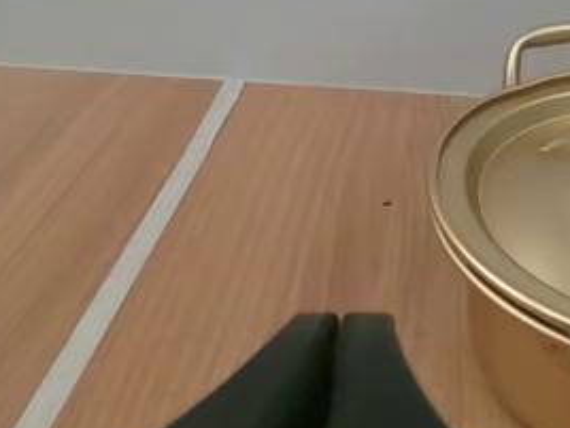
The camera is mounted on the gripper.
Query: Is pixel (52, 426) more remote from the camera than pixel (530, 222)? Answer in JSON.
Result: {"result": true}
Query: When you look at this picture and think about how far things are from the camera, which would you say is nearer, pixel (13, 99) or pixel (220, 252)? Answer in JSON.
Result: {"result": "pixel (220, 252)"}
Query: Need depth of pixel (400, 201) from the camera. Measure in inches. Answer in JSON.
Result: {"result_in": 15.6}
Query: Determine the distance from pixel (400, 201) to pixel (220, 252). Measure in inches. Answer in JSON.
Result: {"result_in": 3.5}
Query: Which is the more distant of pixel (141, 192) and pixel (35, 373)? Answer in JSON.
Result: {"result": "pixel (141, 192)"}
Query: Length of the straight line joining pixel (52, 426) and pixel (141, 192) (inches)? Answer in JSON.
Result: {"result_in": 5.6}
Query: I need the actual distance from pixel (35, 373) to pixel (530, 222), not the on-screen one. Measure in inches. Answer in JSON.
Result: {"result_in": 7.3}
